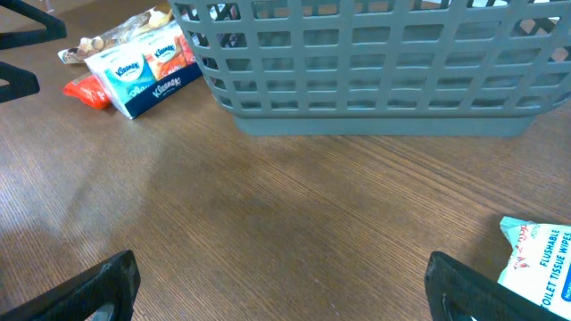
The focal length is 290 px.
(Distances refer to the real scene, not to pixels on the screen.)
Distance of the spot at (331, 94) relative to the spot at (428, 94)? 8.6 cm
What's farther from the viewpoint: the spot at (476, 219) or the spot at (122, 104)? The spot at (122, 104)
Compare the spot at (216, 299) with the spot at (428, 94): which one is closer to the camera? The spot at (216, 299)
